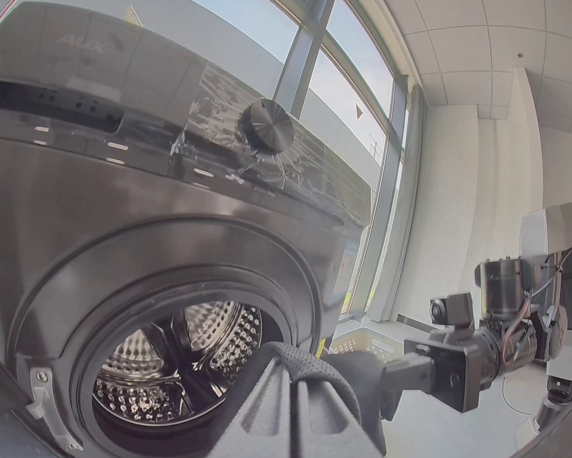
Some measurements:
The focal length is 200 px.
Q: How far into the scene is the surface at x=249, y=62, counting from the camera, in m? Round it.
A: I'd say 0.90 m.
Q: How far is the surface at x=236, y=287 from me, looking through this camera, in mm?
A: Looks like 221 mm.
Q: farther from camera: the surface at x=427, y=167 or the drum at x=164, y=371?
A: The surface at x=427, y=167 is farther.
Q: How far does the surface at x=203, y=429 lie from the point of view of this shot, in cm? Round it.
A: It's 26 cm away.
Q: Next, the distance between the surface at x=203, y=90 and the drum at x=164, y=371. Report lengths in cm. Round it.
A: Around 64 cm.
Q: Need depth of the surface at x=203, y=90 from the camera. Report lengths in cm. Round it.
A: Close to 15 cm.
